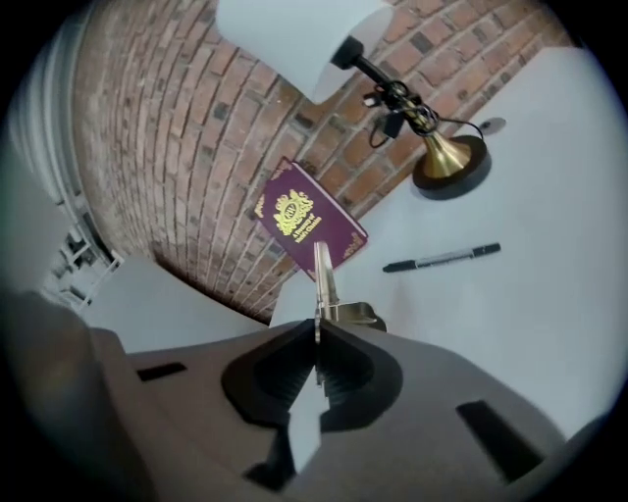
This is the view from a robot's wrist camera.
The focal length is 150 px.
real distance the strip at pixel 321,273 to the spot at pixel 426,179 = 21.0 cm
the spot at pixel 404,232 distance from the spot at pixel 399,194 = 10.3 cm
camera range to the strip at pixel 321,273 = 14.3 cm
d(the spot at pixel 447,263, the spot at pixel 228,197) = 47.4 cm
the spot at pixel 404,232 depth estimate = 20.8 cm
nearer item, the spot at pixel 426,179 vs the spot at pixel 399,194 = the spot at pixel 426,179
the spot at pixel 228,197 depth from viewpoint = 36.0 cm
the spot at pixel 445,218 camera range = 15.4 cm
